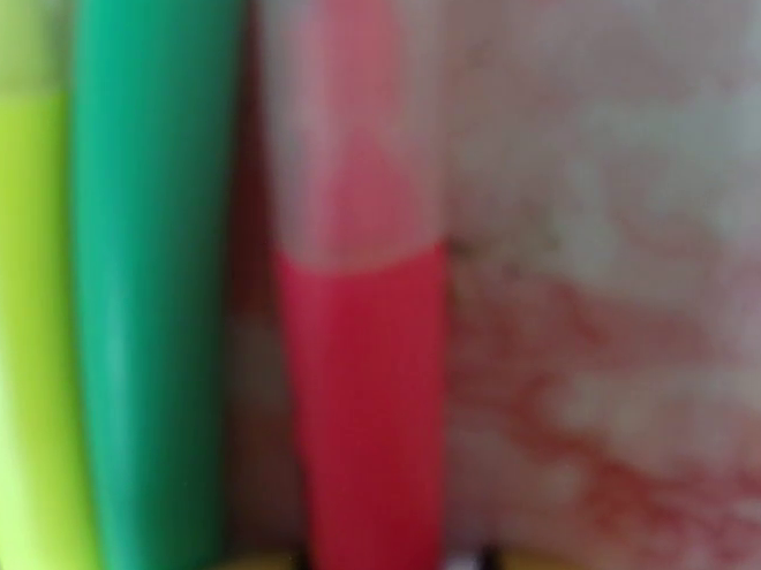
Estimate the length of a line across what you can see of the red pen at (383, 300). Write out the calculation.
Real size ≈ 1.4 cm
Opposite edges: (282, 302), (444, 300)
Size in the image = √((444 - 282)² + (302 - 300)²) = 162 px
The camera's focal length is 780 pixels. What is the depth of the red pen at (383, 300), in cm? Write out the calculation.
Depth = focal length · real size / size in the image = 780 · 1.4 / 162 = 6.7 cm
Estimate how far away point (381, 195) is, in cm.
6.3
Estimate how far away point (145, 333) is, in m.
0.067
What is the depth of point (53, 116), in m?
0.063
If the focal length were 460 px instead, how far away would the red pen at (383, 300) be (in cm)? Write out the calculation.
Depth = focal length · real size / size in the image = 460 · 1.4 / 162 = 4.0 cm
